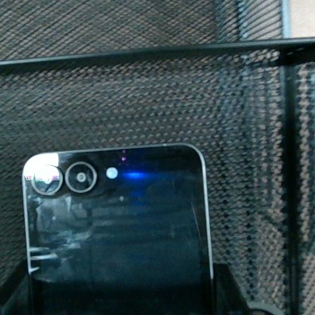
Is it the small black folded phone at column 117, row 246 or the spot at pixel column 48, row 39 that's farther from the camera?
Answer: The spot at pixel column 48, row 39, I'd say.
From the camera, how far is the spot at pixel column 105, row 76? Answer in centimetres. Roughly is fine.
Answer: About 26 cm.
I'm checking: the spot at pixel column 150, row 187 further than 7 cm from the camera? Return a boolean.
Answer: true
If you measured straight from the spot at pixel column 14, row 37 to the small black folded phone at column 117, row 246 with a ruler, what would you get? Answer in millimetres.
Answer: ~192 mm
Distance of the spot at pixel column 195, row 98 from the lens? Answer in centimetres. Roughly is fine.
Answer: The camera is 27 cm from the spot at pixel column 195, row 98.
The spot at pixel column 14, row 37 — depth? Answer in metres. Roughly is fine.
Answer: About 0.26 m.
